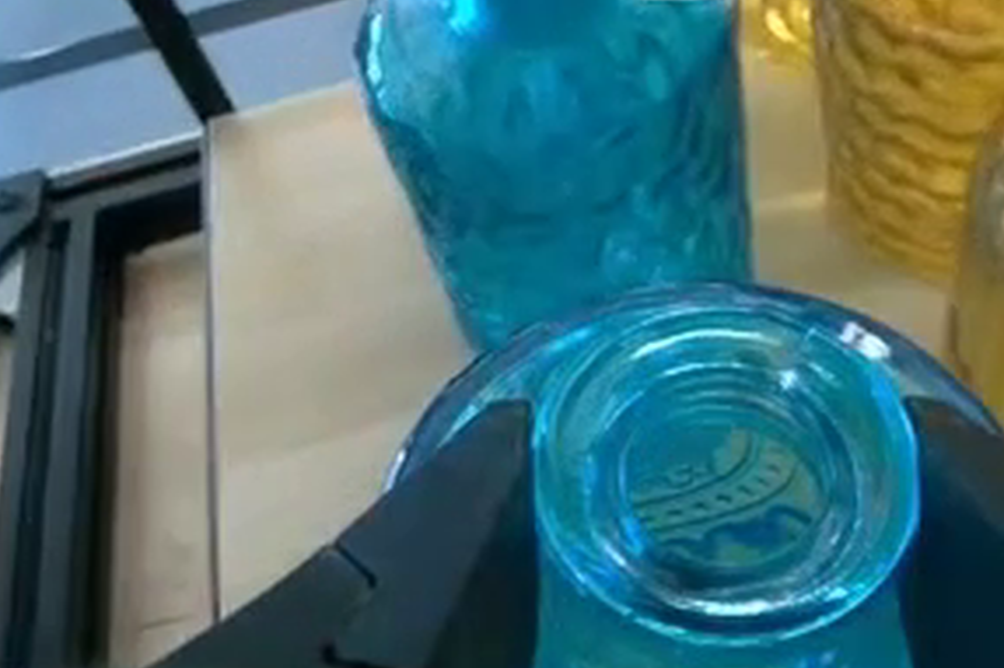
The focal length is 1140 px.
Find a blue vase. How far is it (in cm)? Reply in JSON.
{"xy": [543, 54], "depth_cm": 16.8}
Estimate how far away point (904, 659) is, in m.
0.098
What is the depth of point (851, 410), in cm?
10.0
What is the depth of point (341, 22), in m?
1.811
